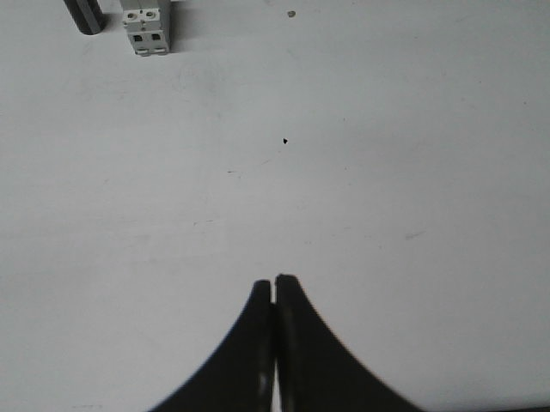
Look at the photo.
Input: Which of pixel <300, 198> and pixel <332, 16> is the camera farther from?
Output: From the camera's viewpoint, the farther of pixel <300, 198> and pixel <332, 16> is pixel <332, 16>.
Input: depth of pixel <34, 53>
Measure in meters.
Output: The depth of pixel <34, 53> is 0.438 m.
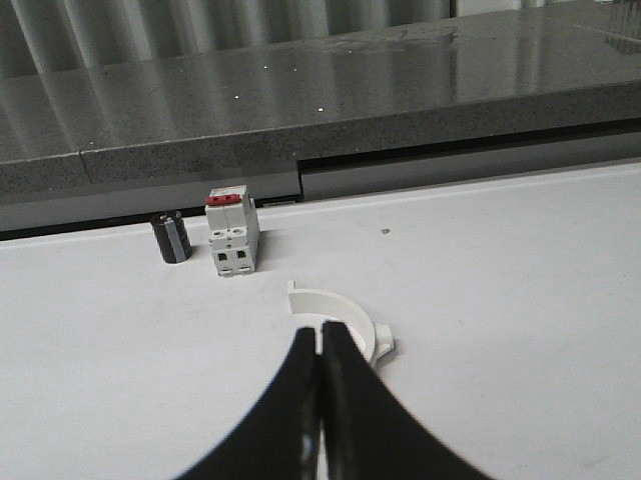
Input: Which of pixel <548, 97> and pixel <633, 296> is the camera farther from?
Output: From the camera's viewpoint, the farther of pixel <548, 97> and pixel <633, 296> is pixel <548, 97>.
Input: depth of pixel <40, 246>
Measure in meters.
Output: The depth of pixel <40, 246> is 0.565 m.
